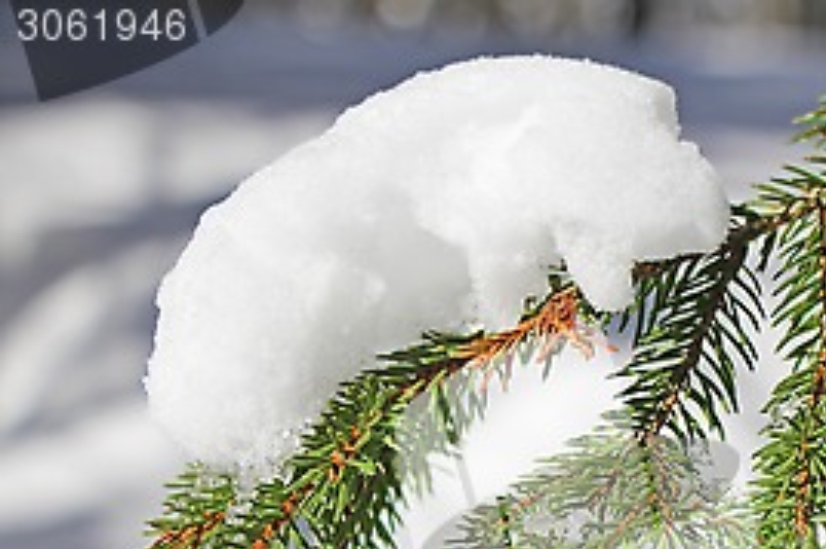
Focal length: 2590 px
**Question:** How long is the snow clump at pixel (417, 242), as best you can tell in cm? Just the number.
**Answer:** 14.0

